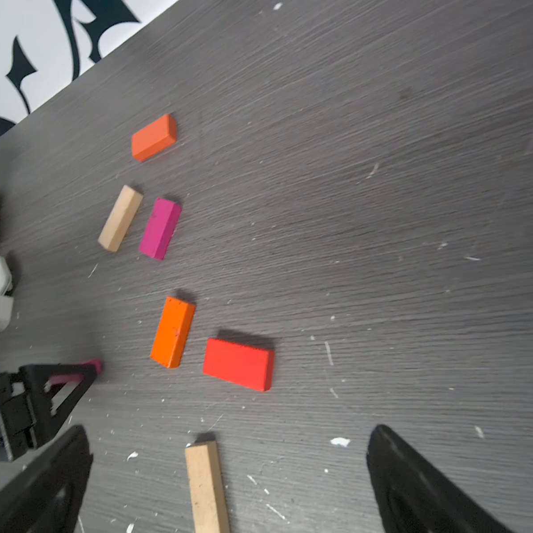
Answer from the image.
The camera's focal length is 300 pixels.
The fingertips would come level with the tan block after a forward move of 82 millimetres.
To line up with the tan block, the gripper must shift left.
